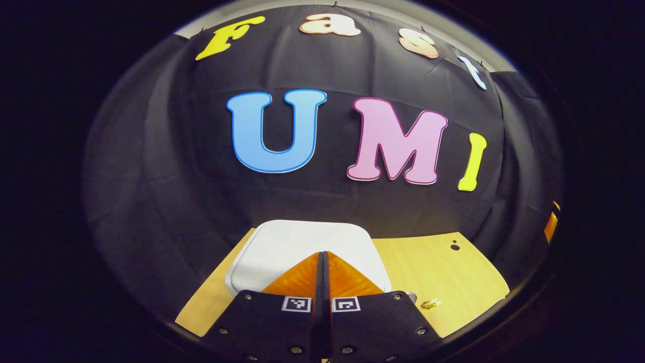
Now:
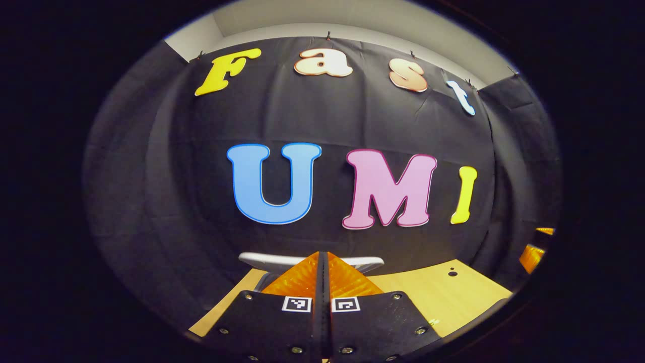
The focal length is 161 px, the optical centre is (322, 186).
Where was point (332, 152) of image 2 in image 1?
[338, 103]
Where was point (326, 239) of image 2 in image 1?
[329, 191]
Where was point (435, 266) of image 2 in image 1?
[438, 236]
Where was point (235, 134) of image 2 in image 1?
[236, 85]
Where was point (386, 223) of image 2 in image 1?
[393, 176]
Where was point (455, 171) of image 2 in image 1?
[465, 135]
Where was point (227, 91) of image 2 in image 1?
[229, 51]
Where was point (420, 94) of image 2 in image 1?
[431, 59]
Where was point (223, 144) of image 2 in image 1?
[223, 96]
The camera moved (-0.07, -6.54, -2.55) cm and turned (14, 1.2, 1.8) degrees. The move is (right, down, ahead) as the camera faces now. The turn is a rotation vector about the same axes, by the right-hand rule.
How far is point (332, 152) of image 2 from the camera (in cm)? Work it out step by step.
In image 1: (338, 103)
Lens distortion: too large to triangulate
Estimated depth ≈ 52.2 cm
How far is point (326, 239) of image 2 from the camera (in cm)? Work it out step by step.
In image 1: (329, 191)
Lens distortion: too large to triangulate
Estimated depth ≈ 56.1 cm
